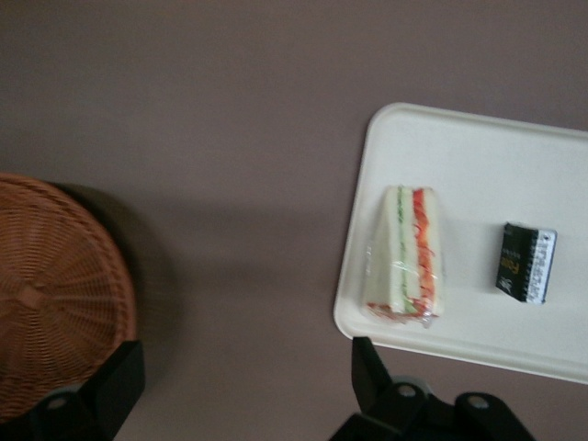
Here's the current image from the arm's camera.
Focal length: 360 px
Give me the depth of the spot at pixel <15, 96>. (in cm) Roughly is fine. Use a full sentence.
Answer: The distance between the lens and the spot at pixel <15, 96> is 41 centimetres.
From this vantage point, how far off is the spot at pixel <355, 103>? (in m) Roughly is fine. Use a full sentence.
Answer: The range from the camera to the spot at pixel <355, 103> is 0.38 metres.
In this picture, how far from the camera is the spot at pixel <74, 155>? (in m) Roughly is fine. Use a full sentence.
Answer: Relative to the camera, the spot at pixel <74, 155> sits at a depth of 0.41 metres.
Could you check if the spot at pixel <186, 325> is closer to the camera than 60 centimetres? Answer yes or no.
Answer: Yes
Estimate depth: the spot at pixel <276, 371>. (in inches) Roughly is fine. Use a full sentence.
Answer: From where the picture was taken, the spot at pixel <276, 371> is about 17 inches away.
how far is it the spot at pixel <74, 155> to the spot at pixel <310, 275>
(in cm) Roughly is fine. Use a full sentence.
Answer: The estimated distance from the spot at pixel <310, 275> to the spot at pixel <74, 155> is 31 centimetres.
